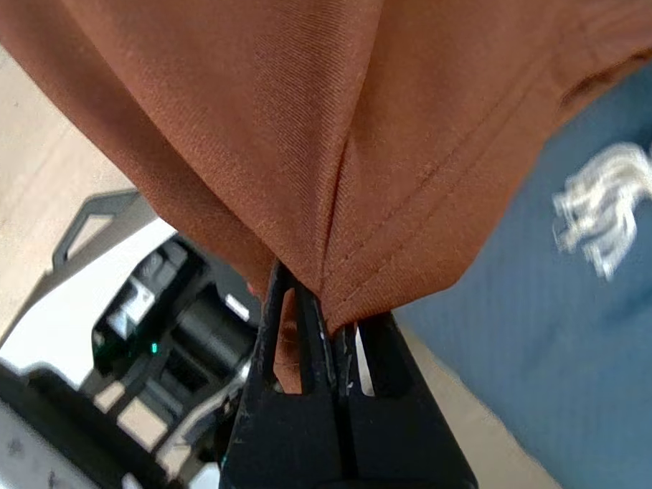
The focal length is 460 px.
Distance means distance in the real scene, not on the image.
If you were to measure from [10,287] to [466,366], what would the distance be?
3.816 feet

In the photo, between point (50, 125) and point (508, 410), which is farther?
point (50, 125)

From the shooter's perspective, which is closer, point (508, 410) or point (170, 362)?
point (508, 410)

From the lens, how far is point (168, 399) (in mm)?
736

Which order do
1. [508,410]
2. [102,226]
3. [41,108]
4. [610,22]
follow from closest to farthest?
[610,22]
[508,410]
[102,226]
[41,108]

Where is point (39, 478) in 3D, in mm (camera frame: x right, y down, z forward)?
(-159, 130, 237)

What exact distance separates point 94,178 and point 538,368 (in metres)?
0.968

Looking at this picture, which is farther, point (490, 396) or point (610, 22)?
point (490, 396)

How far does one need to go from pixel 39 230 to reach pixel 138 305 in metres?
0.479

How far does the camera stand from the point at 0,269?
1.066 metres

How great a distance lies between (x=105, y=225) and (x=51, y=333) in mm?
214

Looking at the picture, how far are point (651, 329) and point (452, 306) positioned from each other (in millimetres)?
99

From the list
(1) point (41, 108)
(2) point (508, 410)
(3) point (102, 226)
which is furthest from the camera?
(1) point (41, 108)

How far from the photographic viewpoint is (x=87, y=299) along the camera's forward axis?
2.350 feet

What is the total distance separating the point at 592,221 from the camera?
0.822ft

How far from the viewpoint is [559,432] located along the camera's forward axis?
0.956ft

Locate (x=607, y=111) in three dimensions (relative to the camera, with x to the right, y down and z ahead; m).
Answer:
(0.137, -0.066, 0.242)

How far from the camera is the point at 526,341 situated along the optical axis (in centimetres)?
28.0

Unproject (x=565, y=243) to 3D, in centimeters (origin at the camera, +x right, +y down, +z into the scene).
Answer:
(12.6, 0.0, 25.7)

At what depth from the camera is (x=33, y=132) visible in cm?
98.6

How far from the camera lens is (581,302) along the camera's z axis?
0.262 meters

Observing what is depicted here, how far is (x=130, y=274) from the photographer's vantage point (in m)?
0.735
